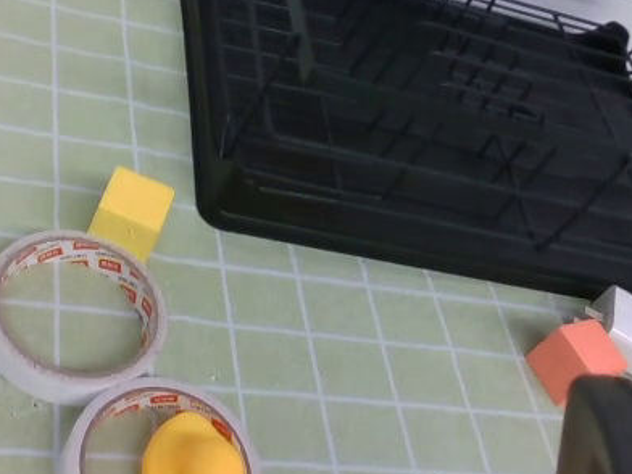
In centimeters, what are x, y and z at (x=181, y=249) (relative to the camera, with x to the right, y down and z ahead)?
(-7.7, 0.7, 55.4)

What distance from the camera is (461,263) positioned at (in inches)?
24.99

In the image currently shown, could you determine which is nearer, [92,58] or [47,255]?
[47,255]

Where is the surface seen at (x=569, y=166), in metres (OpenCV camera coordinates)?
(0.195, -0.054, 0.767)

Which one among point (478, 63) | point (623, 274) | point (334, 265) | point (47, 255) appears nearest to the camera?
point (47, 255)

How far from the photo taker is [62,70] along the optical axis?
0.604 meters

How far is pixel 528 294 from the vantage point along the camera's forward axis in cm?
66.3

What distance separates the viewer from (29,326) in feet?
1.566

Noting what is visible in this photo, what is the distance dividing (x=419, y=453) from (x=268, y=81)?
22.4 cm

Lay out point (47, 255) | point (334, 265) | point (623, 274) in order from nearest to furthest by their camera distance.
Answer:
1. point (47, 255)
2. point (334, 265)
3. point (623, 274)

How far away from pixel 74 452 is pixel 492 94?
0.486 meters

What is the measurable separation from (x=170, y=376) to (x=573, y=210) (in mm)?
359

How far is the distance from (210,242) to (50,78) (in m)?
0.147

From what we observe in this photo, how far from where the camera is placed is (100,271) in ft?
1.693

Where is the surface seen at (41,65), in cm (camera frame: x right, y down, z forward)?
(-17.1, -10.7, 59.9)

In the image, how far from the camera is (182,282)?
539 millimetres

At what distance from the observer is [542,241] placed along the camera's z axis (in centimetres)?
68.4

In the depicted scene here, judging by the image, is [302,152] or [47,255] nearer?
[47,255]

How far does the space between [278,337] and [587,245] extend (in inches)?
10.63

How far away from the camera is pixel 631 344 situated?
2.060 ft

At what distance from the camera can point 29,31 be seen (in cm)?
61.4

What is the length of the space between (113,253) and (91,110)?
0.124 metres

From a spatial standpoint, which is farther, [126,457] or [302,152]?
[302,152]
